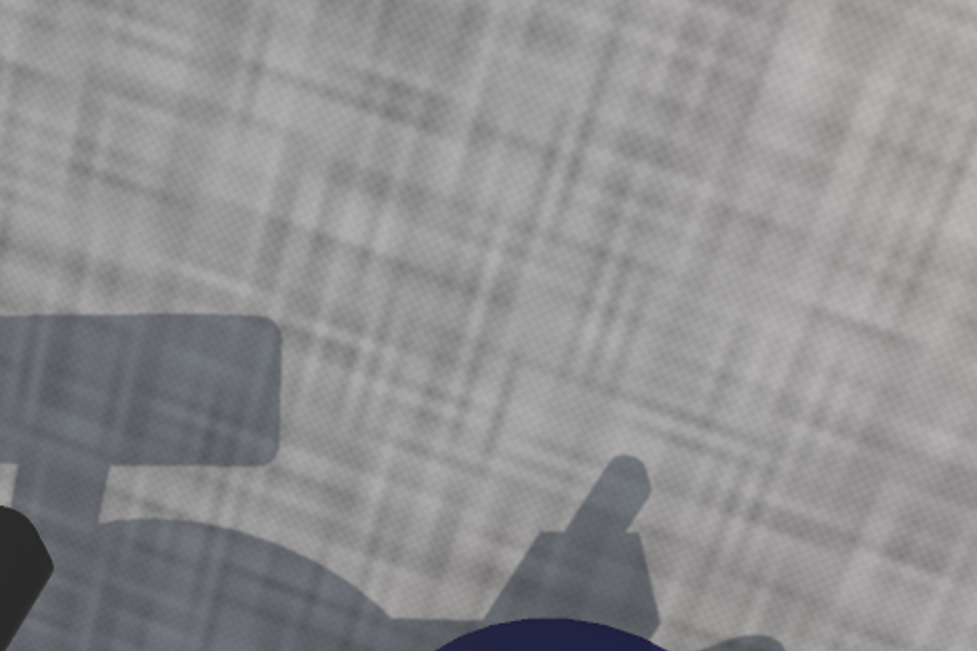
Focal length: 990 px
L/R offset to the point at (924,343) from the tips in cm? Round it.
=> My estimate is 6 centimeters right.
The point at (40,421) is on the left or the right of the end effector?
=> Left, judging by the image.
From the jaws, how far left or right is the point at (215,251) in cm? Round it.
=> It's 6 centimeters left.
If the gripper moves 5 centimeters in the direction it points, is it still short of the point at (215,251), or not?
=> yes
Would the gripper still be short of the point at (924,343) after advancing 17 centimeters in the direction it points?
=> no
